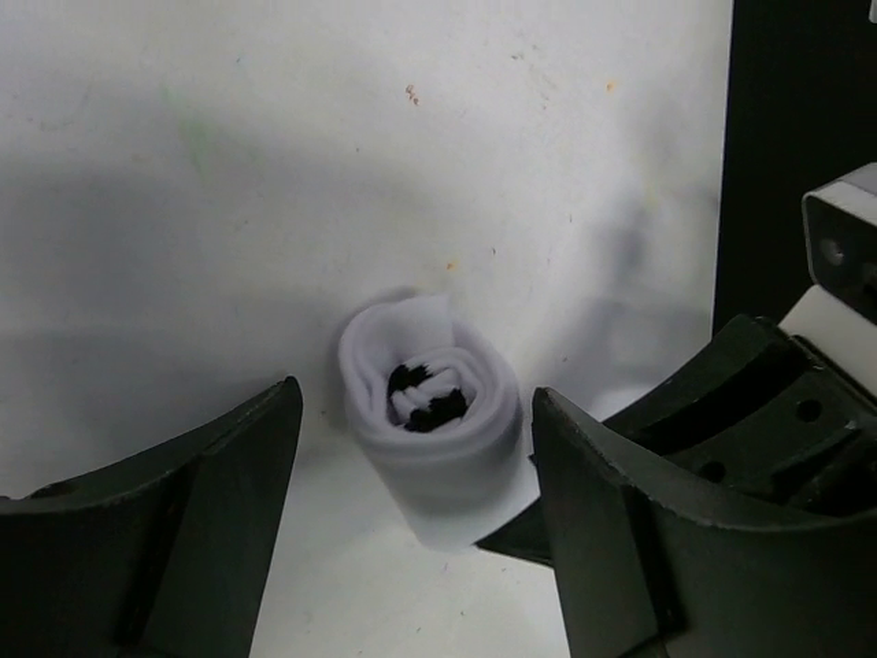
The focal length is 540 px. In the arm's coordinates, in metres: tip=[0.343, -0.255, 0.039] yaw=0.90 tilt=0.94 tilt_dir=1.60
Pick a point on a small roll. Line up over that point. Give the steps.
Small roll: at (433, 400)
Going straight down, the gripper lands at: (362, 372)
Offset right in the image ≈ 0.013 m
Offset up in the image ≈ -0.009 m
Image right, in the arm's axes = (cos(yaw), sin(yaw)) = (cos(0.90), sin(0.90)) = (0.622, 0.783)
Image up, in the arm's axes = (-sin(yaw), cos(yaw)) = (-0.783, 0.622)
Move = offset right × image right + offset up × image up = 0.013 × (0.622, 0.783) + (-0.009) × (-0.783, 0.622) = (0.015, 0.005) m
Goal = tip + move = (0.343, -0.255) + (0.015, 0.005) = (0.358, -0.250) m
Distance to move = √(0.015² + 0.005²) = 0.016 m
Lined up already (within 0.02 m)? 0.016 < 0.02, so yes
